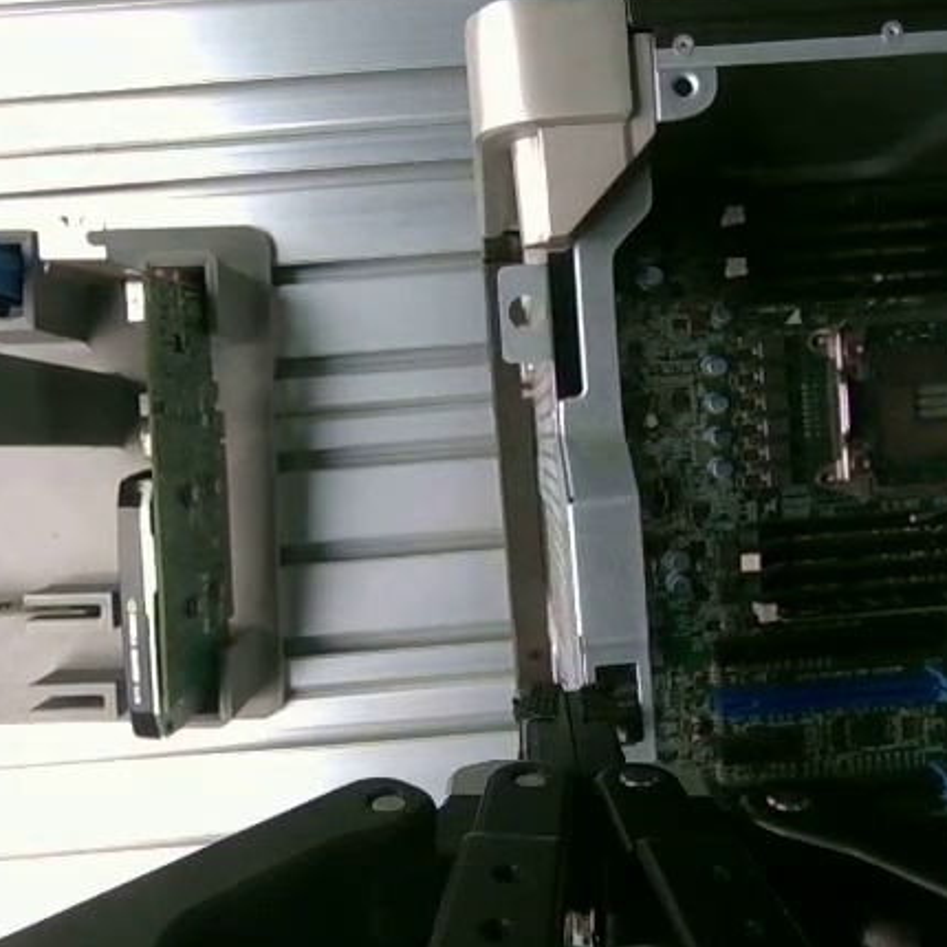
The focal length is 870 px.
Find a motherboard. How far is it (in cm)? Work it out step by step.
Location: (923, 408)
Endpoints: (920, 181), (920, 811)
Apparent span = 811 - 181 = 630 px
Actual span: about 25.9 cm
Depth = focal length * actual span / apparent span = 870 * 25.9 / 630 = 35.8 cm
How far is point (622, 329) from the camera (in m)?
0.35
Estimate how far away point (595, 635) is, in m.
0.20
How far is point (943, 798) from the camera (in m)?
0.35
